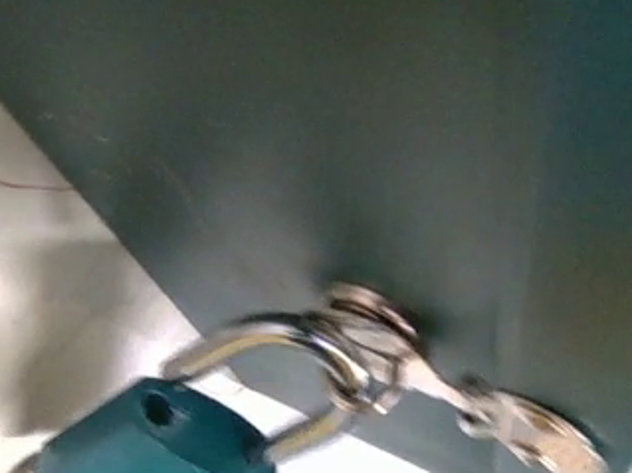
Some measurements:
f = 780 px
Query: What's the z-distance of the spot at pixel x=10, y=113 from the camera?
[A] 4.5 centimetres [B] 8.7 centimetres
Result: [B]
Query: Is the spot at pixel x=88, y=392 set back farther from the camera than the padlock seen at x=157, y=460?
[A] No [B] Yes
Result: [B]
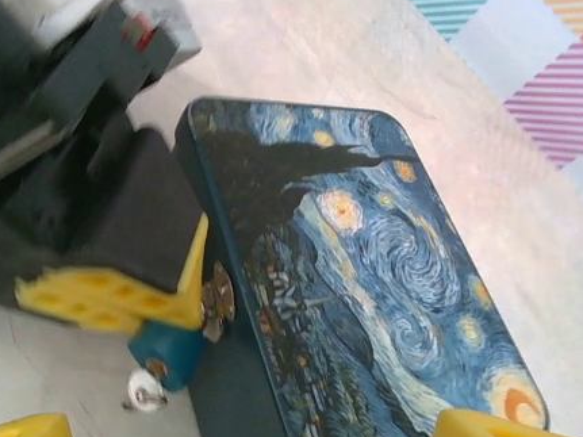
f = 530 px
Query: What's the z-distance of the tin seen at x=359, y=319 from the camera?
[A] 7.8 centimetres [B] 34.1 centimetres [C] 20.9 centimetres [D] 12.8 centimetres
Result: [C]
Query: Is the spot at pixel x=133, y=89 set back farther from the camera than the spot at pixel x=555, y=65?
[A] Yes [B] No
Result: [B]
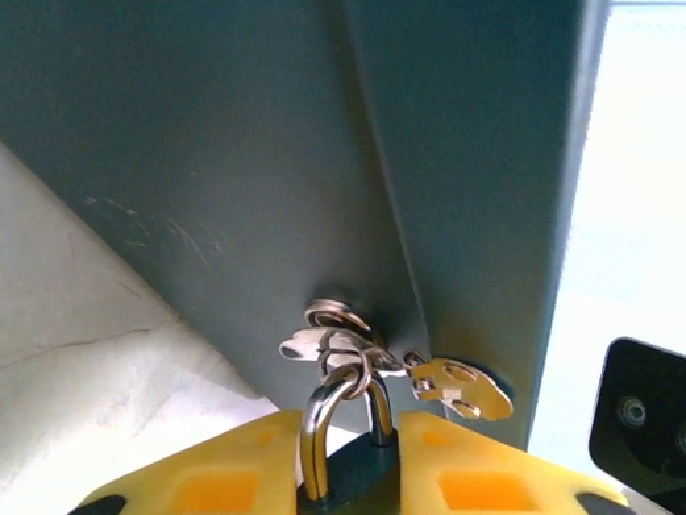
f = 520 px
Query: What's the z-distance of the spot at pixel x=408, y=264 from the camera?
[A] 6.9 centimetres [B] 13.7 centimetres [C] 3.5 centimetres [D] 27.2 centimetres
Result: [A]
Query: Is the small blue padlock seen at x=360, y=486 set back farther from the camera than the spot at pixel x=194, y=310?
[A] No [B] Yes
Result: [A]
